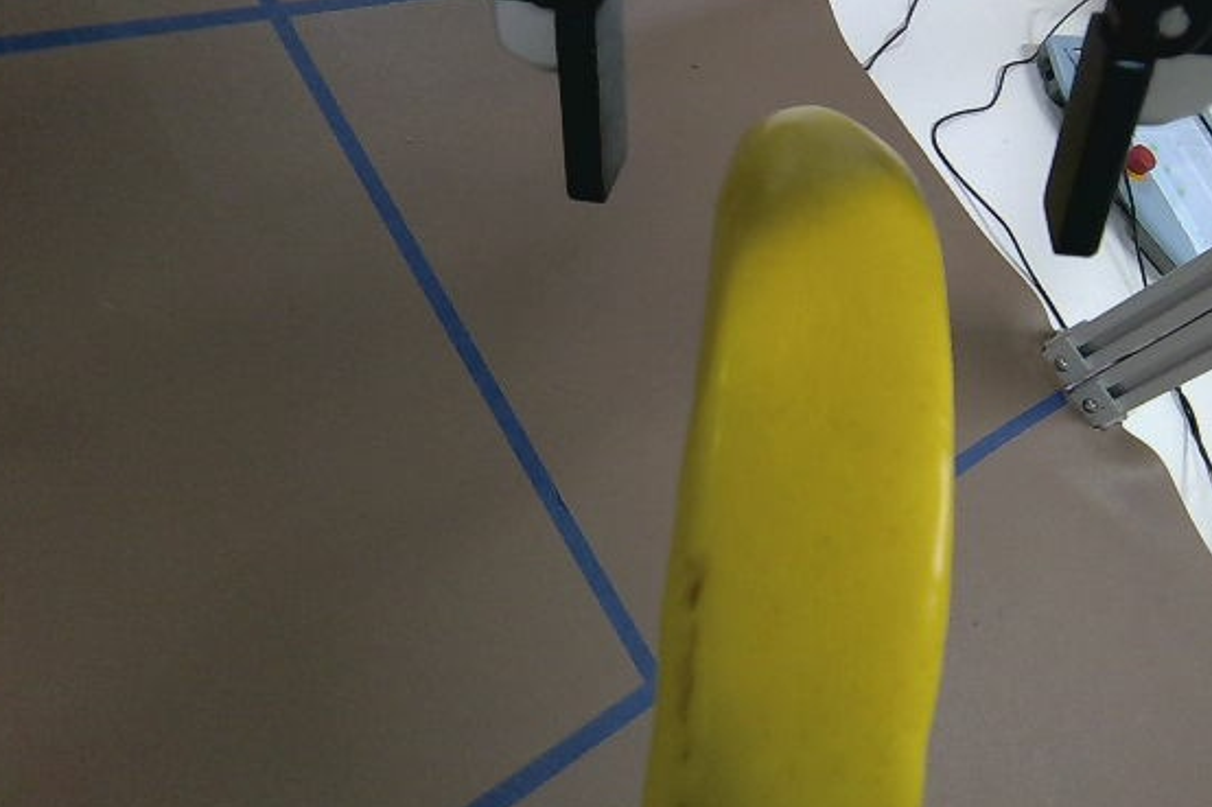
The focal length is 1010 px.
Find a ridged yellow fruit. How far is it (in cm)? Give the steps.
Location: (803, 633)
Endpoints: (684, 474), (950, 503)
Size in the image = √((950 - 684)² + (503 - 474)²) = 268 px
Physical size ≈ 3.2 cm
Distance = focal length · physical size / size in the image = 1010 · 3.2 / 268 = 12.1 cm
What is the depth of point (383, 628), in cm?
41.7
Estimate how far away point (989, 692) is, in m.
0.539
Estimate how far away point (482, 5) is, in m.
0.611
